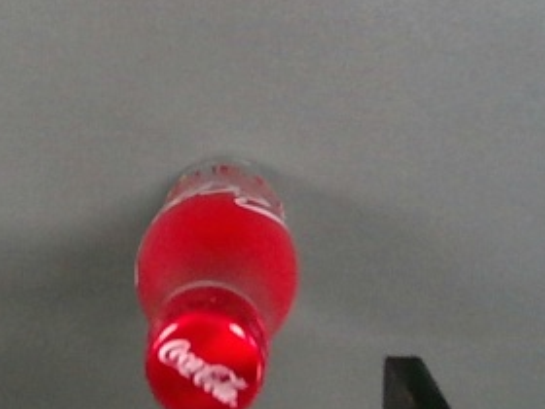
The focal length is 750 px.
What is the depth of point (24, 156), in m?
0.346
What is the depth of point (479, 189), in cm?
34.1
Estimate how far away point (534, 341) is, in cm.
34.4
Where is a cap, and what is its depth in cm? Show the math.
Pixel: (209, 341)
Edges: (148, 355), (265, 355)
Size in pixels = 265 − 148 = 117 px
Actual size ≈ 2.7 cm
Depth = focal length × actual size ÷ size in pixels = 750 × 2.7 ÷ 117 = 17.3 cm
